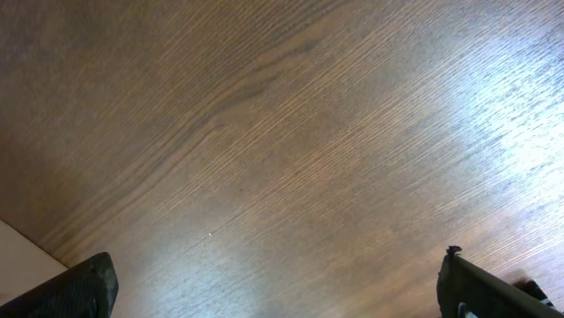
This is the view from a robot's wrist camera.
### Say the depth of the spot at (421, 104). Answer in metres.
about 0.254 m

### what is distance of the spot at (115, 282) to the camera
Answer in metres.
about 0.097 m

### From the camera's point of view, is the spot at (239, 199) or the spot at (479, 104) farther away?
the spot at (239, 199)

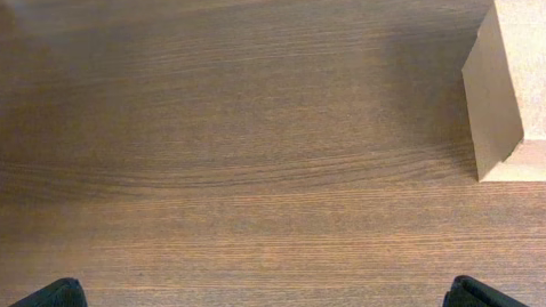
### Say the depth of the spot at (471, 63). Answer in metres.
about 0.375 m

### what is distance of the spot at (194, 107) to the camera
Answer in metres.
about 0.454 m

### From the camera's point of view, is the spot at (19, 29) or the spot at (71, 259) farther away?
the spot at (19, 29)

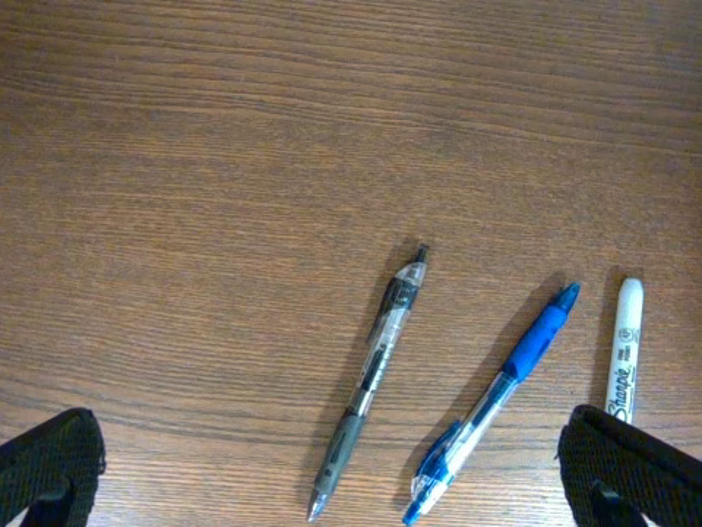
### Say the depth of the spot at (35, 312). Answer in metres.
about 0.229 m

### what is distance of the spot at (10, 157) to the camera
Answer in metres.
about 0.231 m

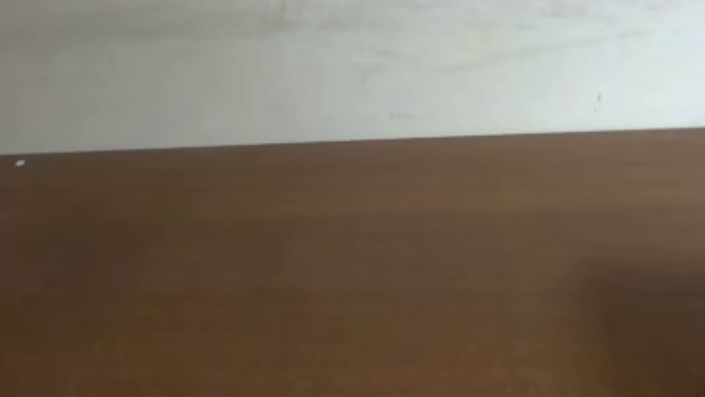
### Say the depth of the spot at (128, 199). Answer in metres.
about 0.566 m

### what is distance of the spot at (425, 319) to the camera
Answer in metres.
about 0.375 m

